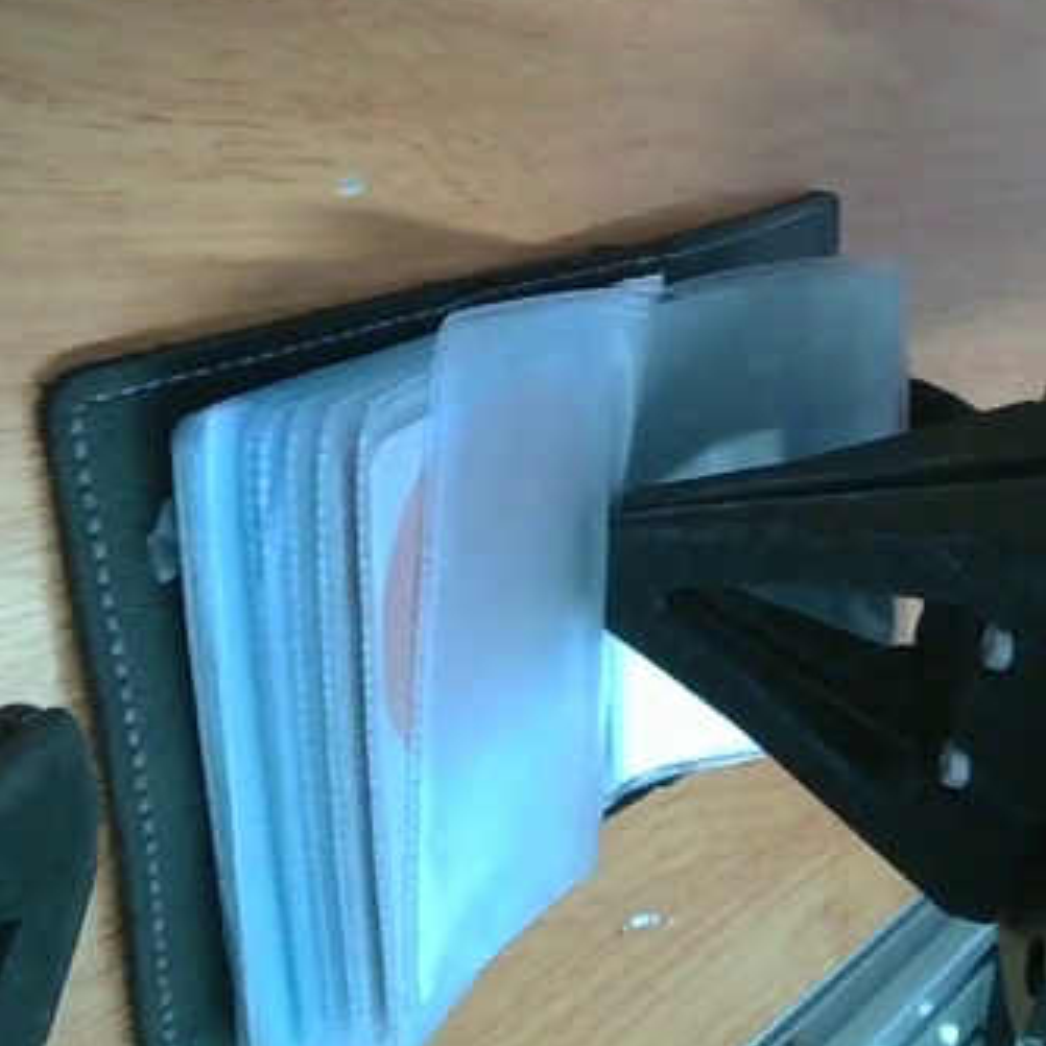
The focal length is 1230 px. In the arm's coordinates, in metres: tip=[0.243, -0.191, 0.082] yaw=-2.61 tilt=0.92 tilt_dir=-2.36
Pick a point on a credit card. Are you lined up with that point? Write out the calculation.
Credit card: at (399, 527)
Spot straight below the gripper: (146, 547)
Error right in the picture ≈ 0.028 m
Error up in the picture ≈ -0.004 m
Picture right, in the arm's axes = (cos(yaw), sin(yaw)) = (cos(-2.61), sin(-2.61)) = (-0.862, -0.507)
Picture up, in the arm's axes = (-sin(yaw), cos(yaw)) = (0.507, -0.862)
Move = error right × picture right + error up × picture up = 0.028 × (-0.862, -0.507) + (-0.004) × (0.507, -0.862) = (-0.026, -0.011) m
Target = tip + move = (0.243, -0.191) + (-0.026, -0.011) = (0.217, -0.202) m
Length of the move = √((-0.026)² + (-0.011)²) = 0.028 m
Lined up (within 0.02 m)? 0.028 ≥ 0.02, so no
